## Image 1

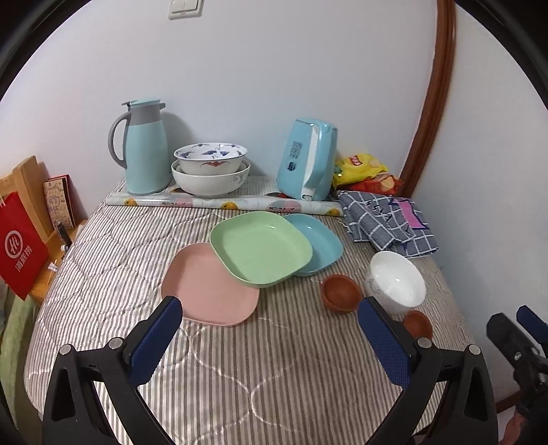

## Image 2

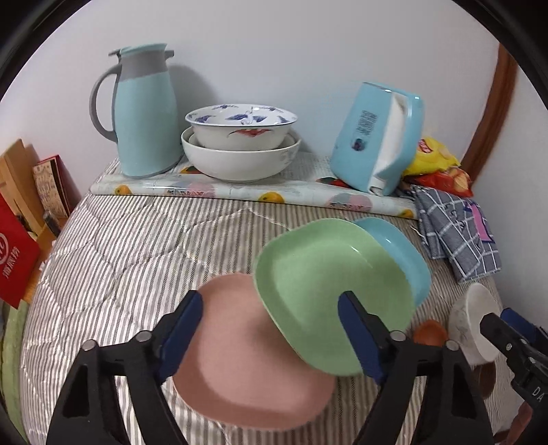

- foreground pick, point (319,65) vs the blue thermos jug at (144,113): blue thermos jug at (144,113)
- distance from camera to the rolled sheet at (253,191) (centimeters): 30.0
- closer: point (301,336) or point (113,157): point (301,336)
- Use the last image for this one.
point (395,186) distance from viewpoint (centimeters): 35.9
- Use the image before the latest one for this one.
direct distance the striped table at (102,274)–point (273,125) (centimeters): 55.3
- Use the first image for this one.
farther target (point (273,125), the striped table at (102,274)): point (273,125)
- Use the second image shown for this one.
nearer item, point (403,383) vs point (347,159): point (403,383)
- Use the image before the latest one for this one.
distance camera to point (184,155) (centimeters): 48.1
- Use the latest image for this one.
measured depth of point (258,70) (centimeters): 31.1
